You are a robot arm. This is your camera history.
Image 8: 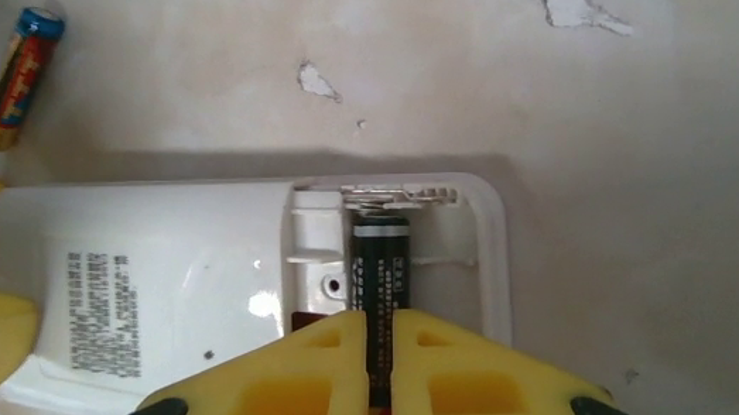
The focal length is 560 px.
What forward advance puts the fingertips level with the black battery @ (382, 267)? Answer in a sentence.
Along where the gripper points, the separation between its tips and the black battery @ (382, 267) is 0.6 centimeters.
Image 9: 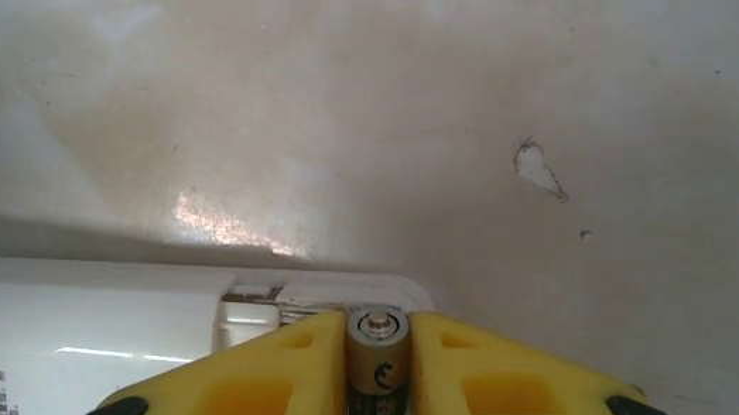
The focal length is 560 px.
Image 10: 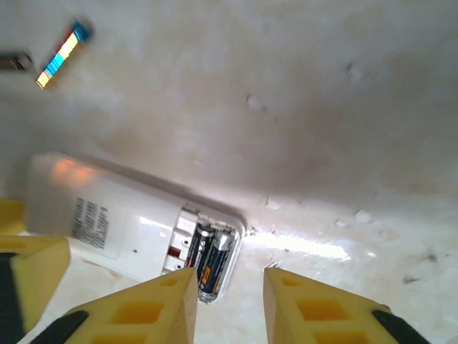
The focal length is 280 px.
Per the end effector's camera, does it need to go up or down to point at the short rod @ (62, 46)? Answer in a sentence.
In my own camera frame, to point at the short rod @ (62, 46) I have to go up.
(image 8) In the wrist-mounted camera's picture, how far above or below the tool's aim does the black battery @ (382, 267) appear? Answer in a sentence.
Measured in the wrist cam image, the black battery @ (382, 267)'s vertical distance from the end effector's aim line is 1.1 centimeters up.
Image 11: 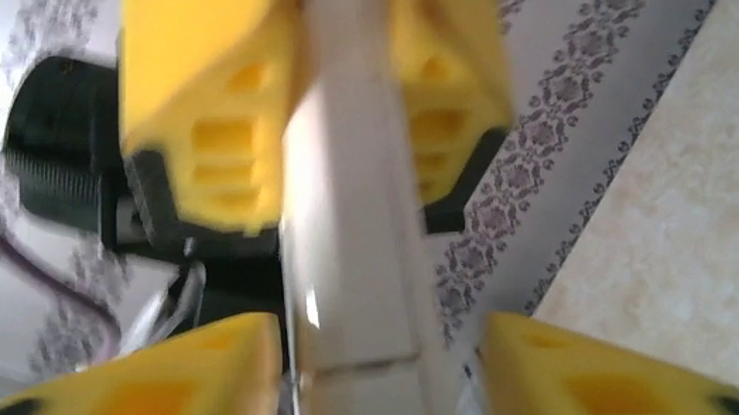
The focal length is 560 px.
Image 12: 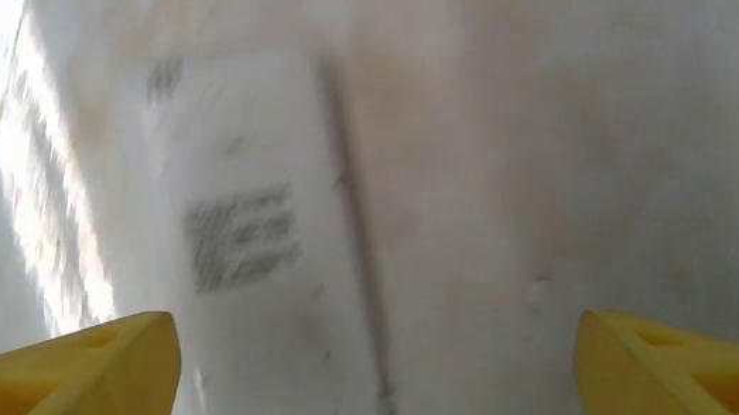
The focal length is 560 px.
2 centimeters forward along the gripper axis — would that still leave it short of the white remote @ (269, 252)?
Yes.
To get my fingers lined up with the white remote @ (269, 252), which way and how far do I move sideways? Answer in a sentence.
The side offset from the fingertips to the white remote @ (269, 252) works out to 2.6 centimeters to the left.
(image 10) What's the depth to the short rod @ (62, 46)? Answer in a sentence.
From where the picture was taken, the short rod @ (62, 46) is about 14.9 centimeters away.
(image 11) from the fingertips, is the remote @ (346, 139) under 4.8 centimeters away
Yes.
